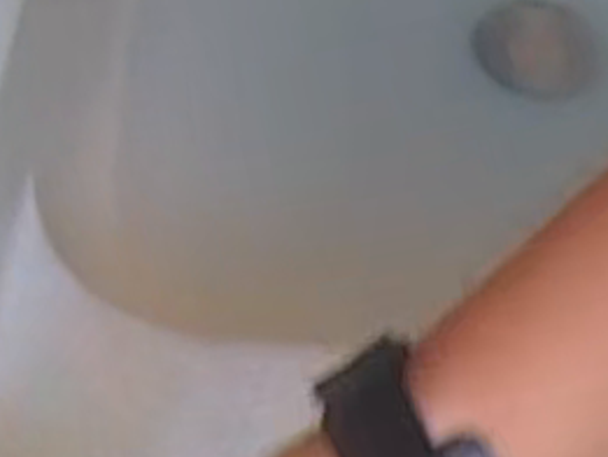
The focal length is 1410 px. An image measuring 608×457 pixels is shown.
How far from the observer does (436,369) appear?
0.314 meters

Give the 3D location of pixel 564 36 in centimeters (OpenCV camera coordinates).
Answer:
(14.0, -10.3, 76.9)

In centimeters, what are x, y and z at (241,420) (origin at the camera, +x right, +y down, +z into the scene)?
(-2.1, 6.5, 47.7)

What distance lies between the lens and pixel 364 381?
1.027 feet

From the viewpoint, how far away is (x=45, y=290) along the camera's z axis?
0.514m

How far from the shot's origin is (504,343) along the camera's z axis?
309 millimetres

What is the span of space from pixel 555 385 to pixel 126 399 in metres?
0.212

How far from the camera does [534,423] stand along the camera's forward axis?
0.308 metres

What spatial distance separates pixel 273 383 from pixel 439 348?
17.4 cm

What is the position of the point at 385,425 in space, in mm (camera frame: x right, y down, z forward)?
(18, 43, 312)

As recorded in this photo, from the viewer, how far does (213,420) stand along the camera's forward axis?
0.478m

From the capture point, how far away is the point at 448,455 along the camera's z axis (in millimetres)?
308

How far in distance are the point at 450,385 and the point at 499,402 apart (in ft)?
0.037

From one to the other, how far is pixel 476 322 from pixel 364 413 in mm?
32

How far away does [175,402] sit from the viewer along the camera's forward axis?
1.581 ft

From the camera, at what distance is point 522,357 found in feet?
1.007
